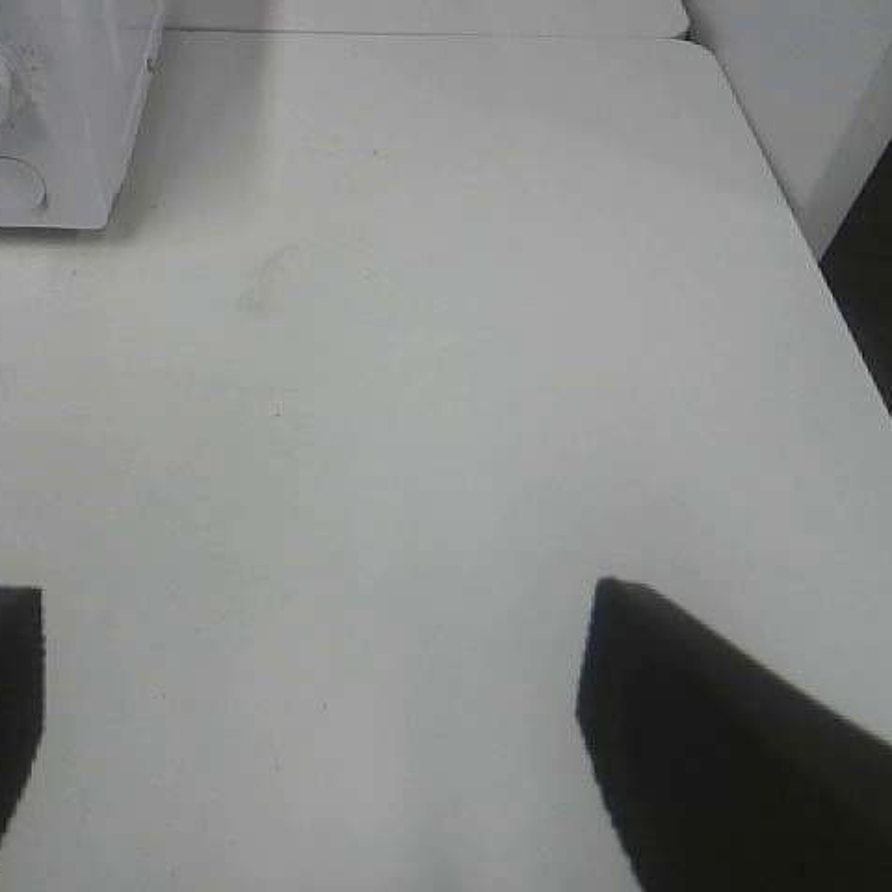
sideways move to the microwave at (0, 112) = Left by 13.9 centimetres
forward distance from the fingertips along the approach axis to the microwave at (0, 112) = 36.0 centimetres
